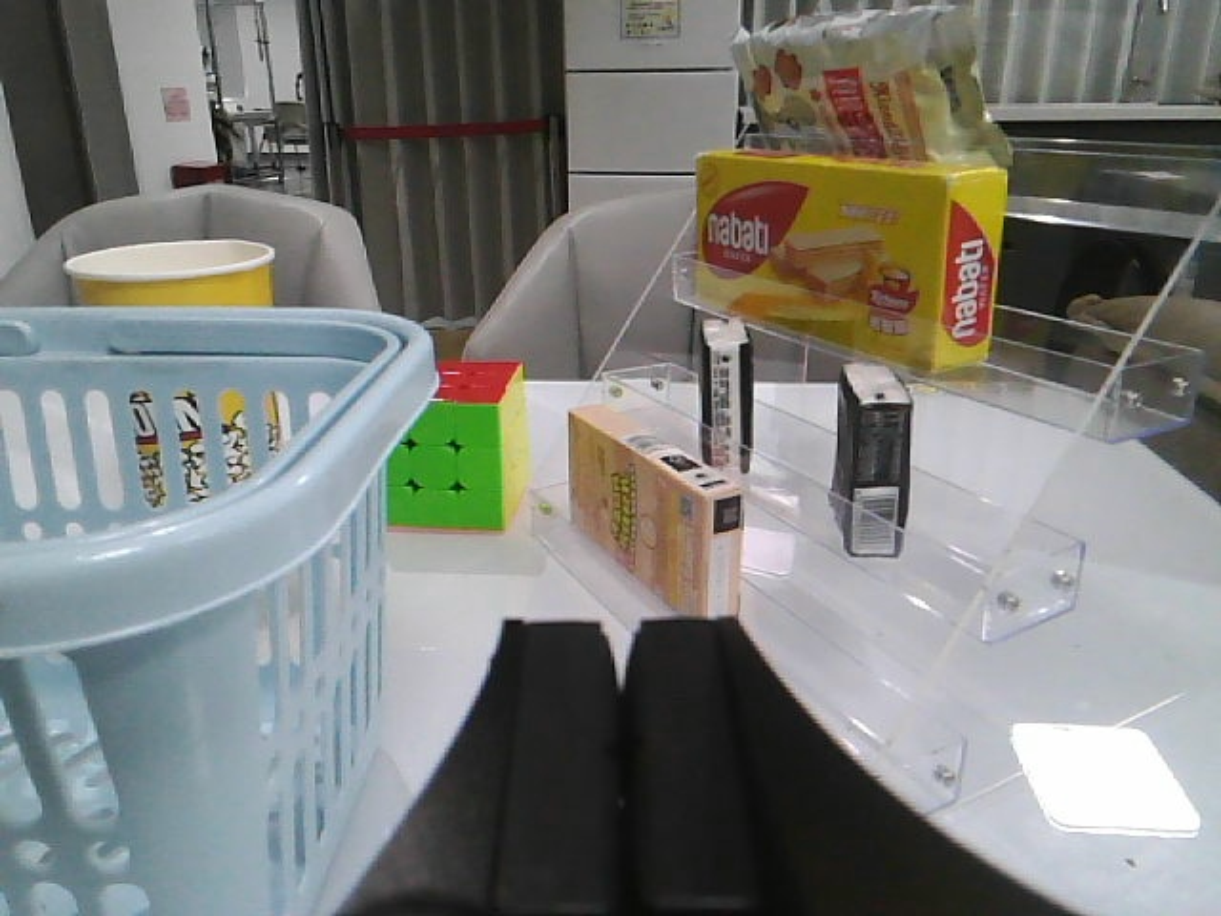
I'd like to know the width of the yellow nabati box at (867, 256). Answer in centimeters. About 9.1 centimetres
Tell me how far into the scene the colour cube sits, measured from the camera. Answer in centimeters. About 60.0 centimetres
